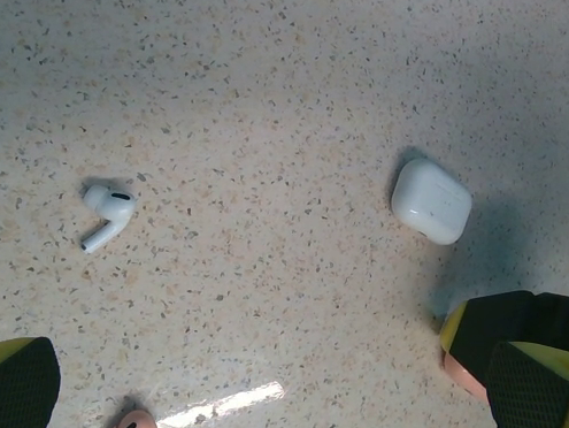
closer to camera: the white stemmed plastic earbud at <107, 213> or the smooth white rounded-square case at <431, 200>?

the white stemmed plastic earbud

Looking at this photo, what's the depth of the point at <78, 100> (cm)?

approximately 19.9cm

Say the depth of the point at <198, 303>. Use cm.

approximately 22.9cm

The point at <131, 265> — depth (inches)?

approximately 8.4in

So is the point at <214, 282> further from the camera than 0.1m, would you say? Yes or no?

yes

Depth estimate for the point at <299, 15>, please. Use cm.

approximately 25.8cm

